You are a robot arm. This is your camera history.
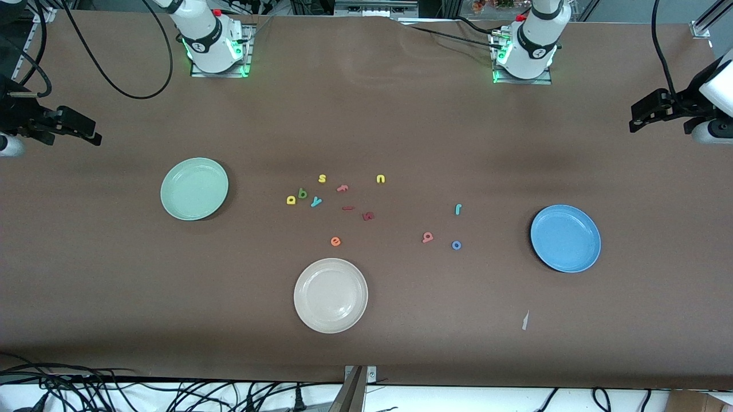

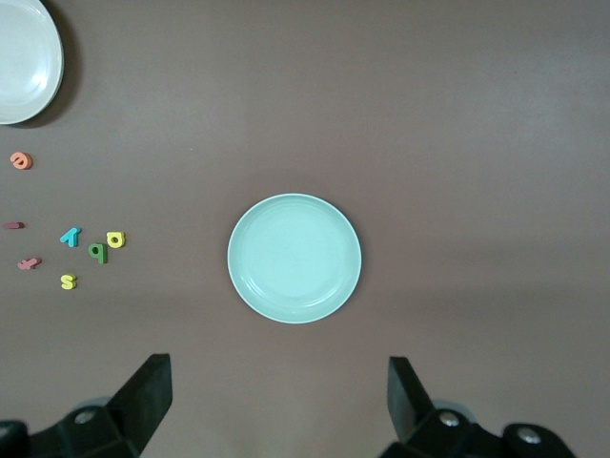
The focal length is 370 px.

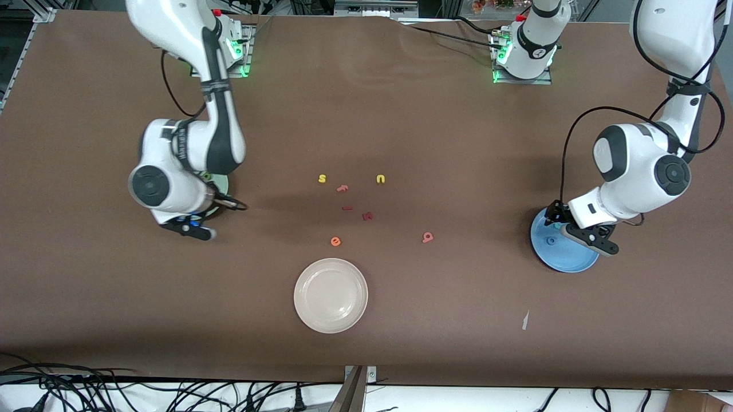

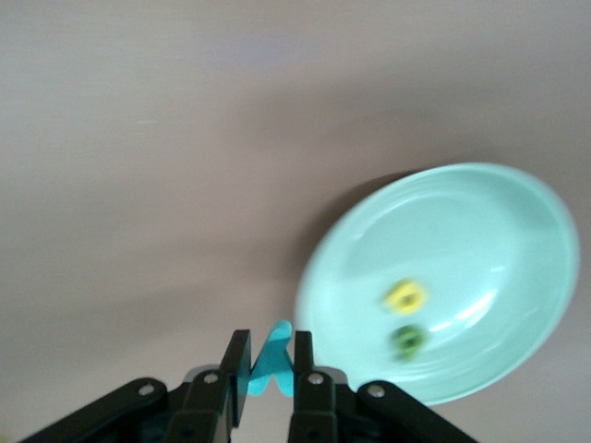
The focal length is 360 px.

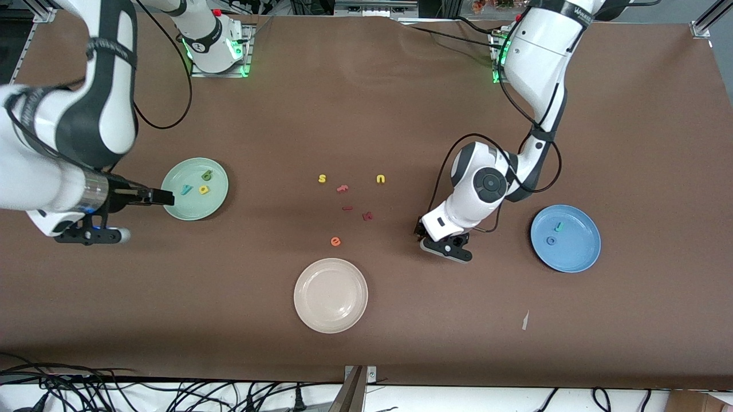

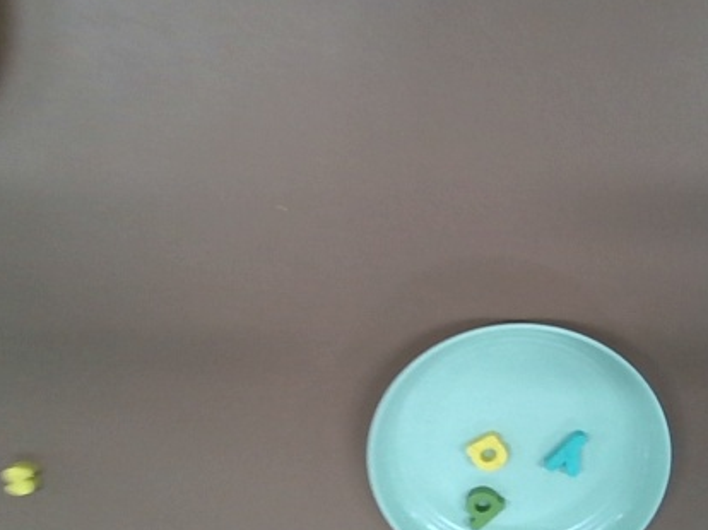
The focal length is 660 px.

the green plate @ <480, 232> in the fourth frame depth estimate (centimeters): 26
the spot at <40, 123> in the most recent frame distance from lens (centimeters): 45
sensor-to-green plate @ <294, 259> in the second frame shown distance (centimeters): 57
